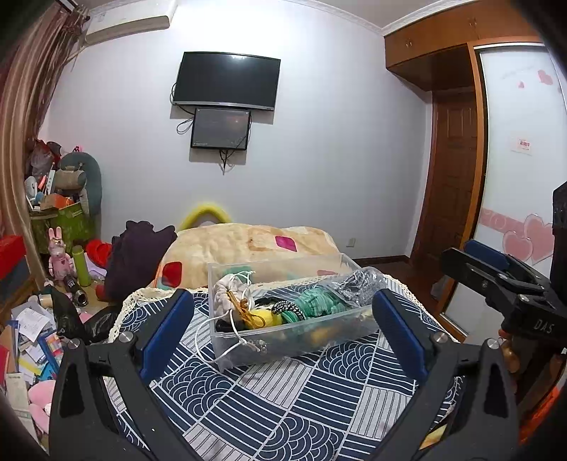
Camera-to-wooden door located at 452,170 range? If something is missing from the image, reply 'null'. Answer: 1.60 m.
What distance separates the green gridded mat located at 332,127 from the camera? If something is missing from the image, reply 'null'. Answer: null
